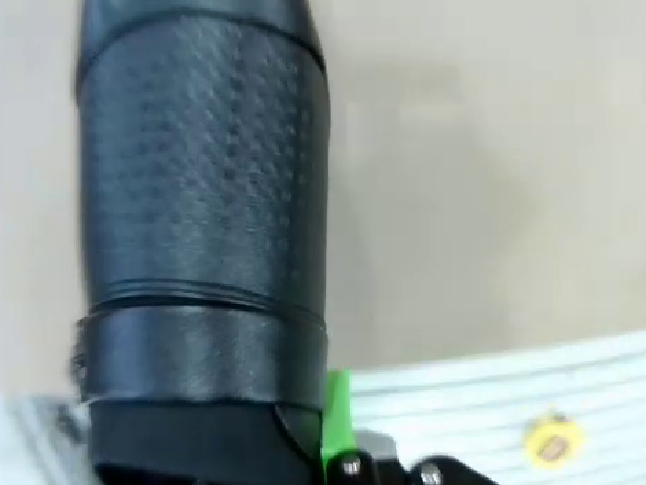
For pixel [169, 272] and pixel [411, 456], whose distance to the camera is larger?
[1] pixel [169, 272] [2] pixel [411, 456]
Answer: [2]
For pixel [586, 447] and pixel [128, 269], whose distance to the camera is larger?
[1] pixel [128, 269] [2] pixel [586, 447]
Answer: [2]
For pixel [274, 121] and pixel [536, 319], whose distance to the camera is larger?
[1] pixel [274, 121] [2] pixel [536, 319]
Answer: [2]
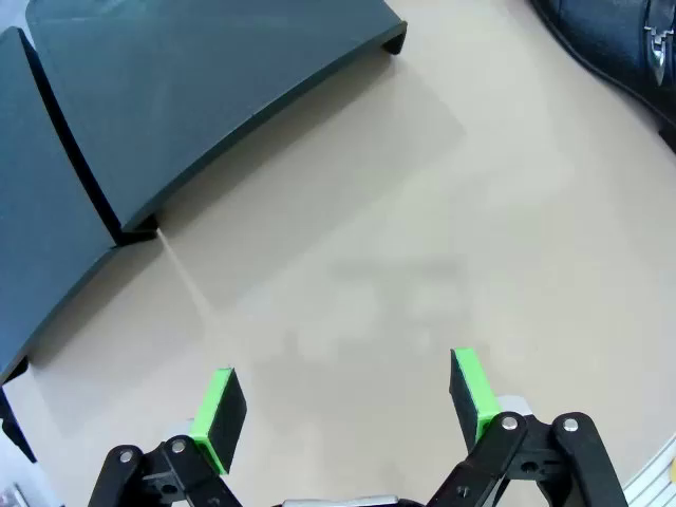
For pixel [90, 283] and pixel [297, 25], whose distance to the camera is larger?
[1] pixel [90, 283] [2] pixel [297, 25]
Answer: [1]
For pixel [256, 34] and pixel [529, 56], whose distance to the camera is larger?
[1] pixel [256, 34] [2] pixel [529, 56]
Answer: [2]
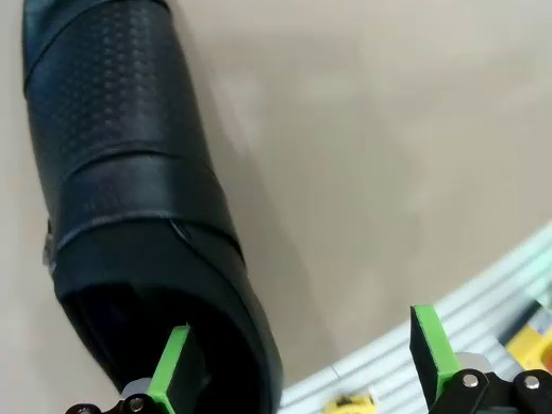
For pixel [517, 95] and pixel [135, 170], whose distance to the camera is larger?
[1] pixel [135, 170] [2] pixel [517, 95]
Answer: [2]
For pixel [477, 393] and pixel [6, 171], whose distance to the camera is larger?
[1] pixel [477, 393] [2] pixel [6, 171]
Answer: [2]
